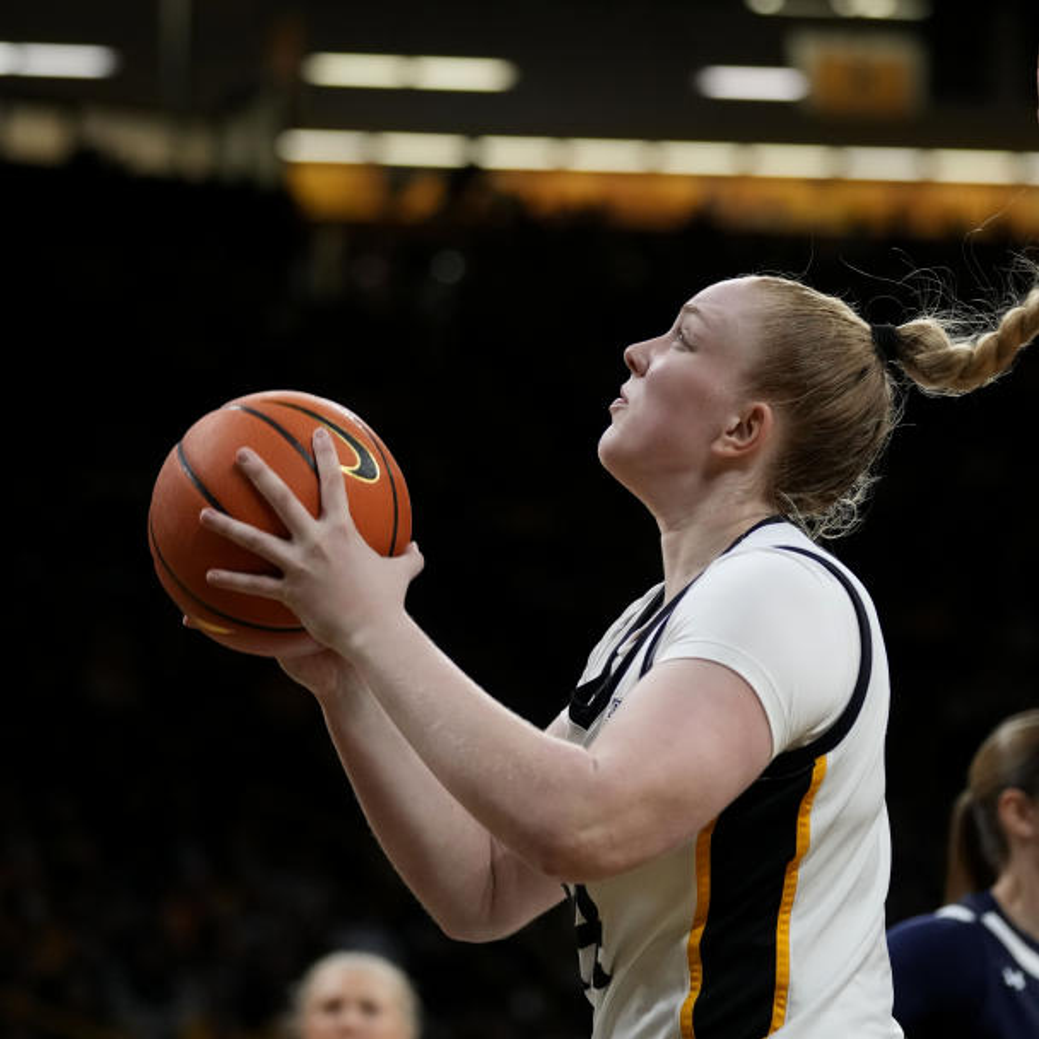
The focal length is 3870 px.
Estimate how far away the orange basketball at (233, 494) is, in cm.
438.3
